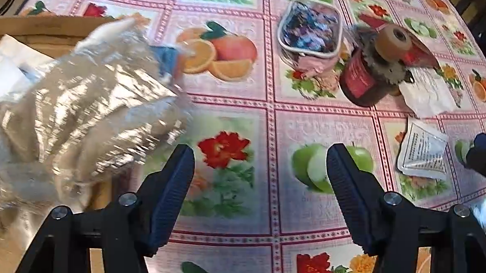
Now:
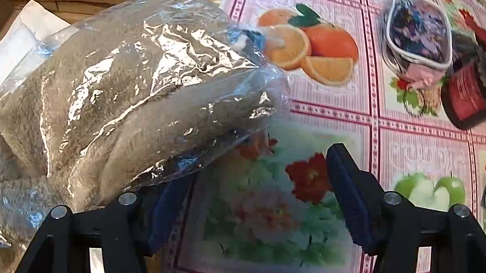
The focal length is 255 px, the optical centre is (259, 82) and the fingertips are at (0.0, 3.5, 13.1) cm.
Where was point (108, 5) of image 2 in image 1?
[67, 38]
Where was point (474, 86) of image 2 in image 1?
[361, 67]
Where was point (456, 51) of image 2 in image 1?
[357, 42]
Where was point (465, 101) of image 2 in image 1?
[356, 81]
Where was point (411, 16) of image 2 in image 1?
[304, 18]
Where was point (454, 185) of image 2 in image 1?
[359, 153]
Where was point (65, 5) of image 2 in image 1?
[33, 37]
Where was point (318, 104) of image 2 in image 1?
[222, 96]
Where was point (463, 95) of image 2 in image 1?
[355, 77]
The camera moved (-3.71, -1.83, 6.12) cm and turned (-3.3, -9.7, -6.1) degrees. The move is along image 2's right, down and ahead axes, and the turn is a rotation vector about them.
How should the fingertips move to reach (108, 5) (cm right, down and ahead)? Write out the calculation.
Match in image 1: (67, 38)
Lens distortion: too large to triangulate
Estimated depth ~ 16.6 cm
Right of the camera ~ -11.7 cm
Down from the camera ~ -6.0 cm
Offset = (right, down, depth) - fingertips = (-11.7, -6.0, 16.6) - (0.0, 3.5, 13.1) = (-11.7, -9.5, 3.5) cm
If I closed now, would that point be between the fingertips? no
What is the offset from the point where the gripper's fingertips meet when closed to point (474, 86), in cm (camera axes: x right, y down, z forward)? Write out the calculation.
Match in image 1: (361, 67)
Lens distortion: too large to triangulate
Estimated depth ~ 15.4 cm
Right of the camera ~ 17.7 cm
Down from the camera ~ 0.3 cm
Offset = (right, down, depth) - fingertips = (17.7, 0.3, 15.4) - (0.0, 3.5, 13.1) = (17.7, -3.2, 2.3) cm
If I closed now, would that point be between the fingertips? no
